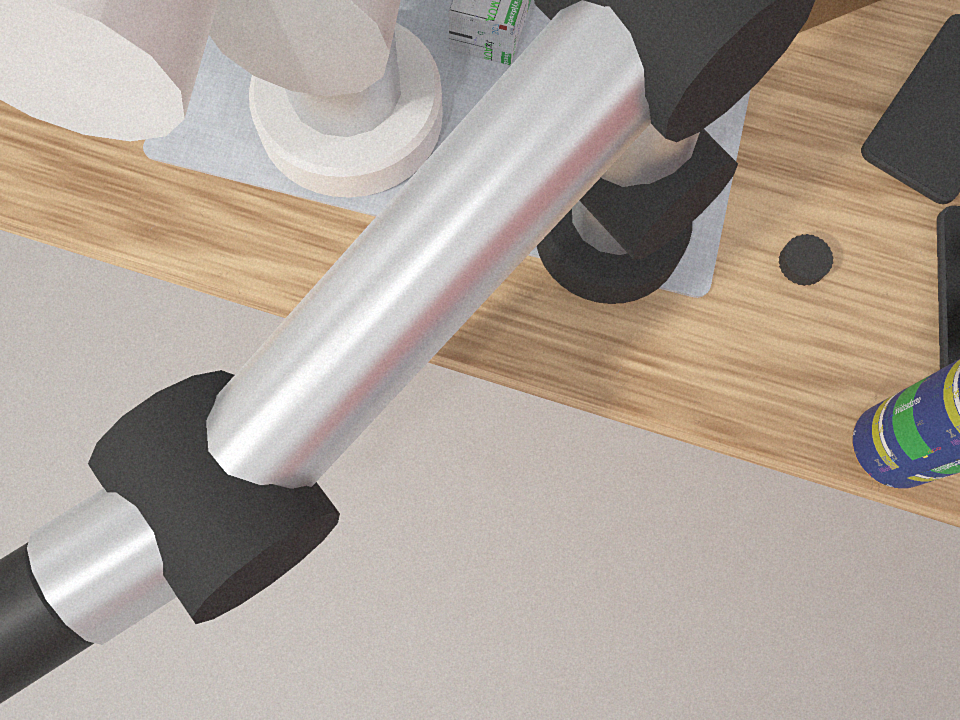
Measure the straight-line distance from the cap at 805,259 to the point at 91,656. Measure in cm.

113.8 cm.

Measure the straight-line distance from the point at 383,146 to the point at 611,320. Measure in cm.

18.1 cm.

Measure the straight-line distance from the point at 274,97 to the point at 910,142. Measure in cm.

42.5 cm.

